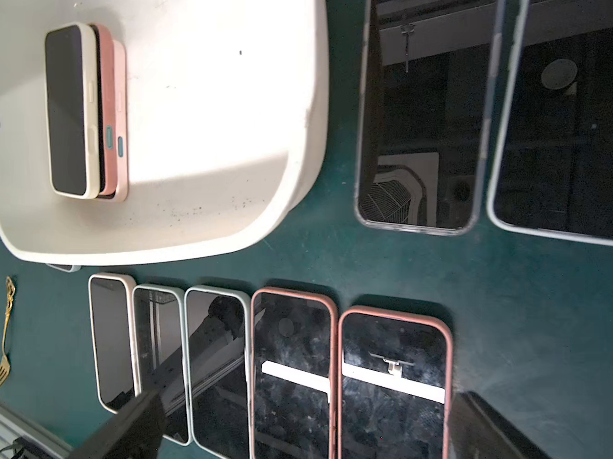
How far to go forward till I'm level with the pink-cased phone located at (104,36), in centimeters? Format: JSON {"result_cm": 27.3}
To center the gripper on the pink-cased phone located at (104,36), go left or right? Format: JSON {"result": "left"}
